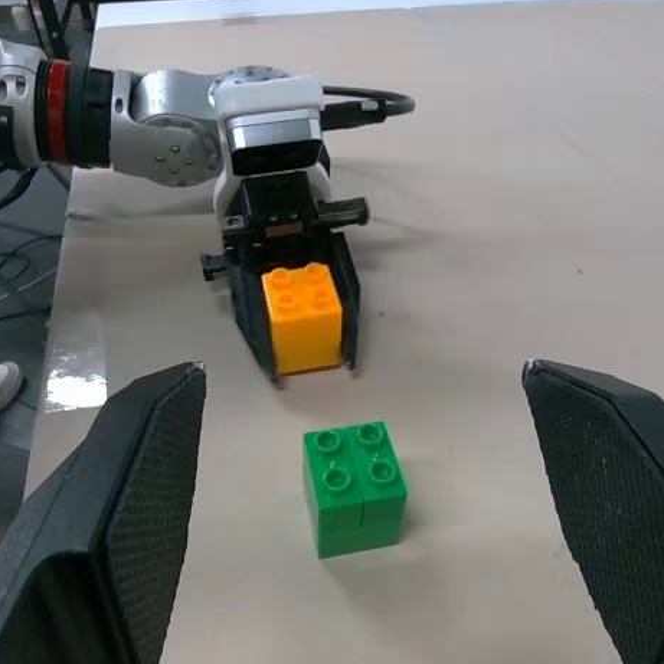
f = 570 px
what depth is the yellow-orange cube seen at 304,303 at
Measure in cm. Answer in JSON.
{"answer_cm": 25.3}
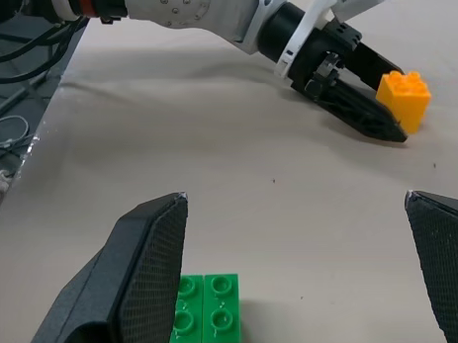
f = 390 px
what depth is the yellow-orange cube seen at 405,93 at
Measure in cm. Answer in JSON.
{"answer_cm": 29.9}
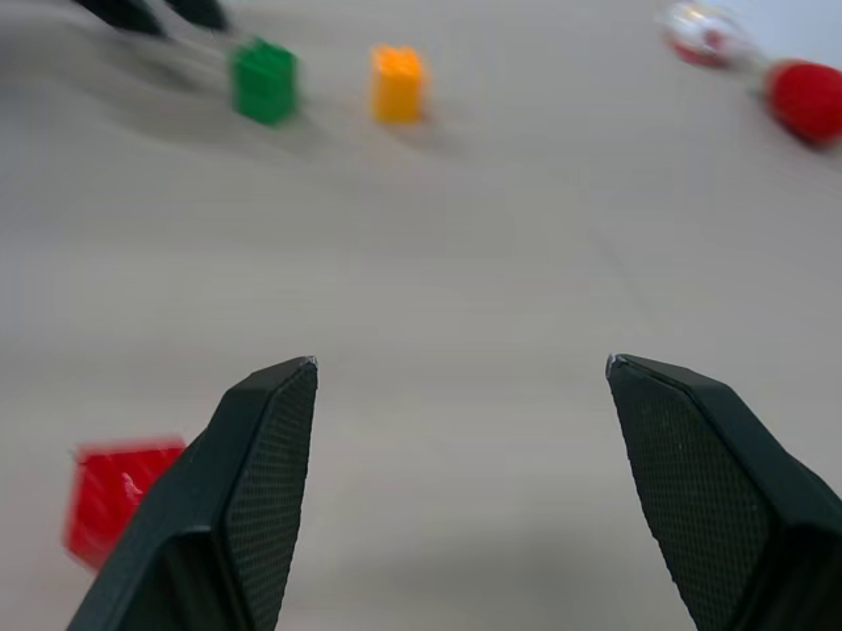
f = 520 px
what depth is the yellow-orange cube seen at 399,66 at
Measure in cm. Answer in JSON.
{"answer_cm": 33.8}
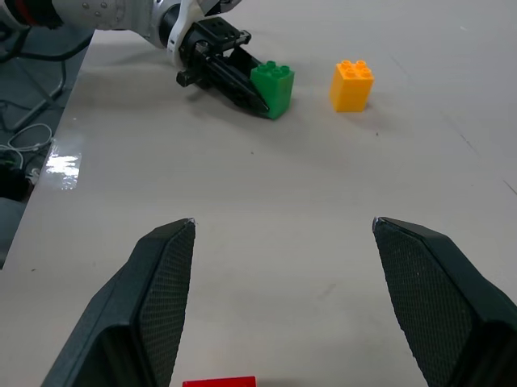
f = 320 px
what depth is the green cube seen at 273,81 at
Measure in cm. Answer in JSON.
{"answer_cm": 28.5}
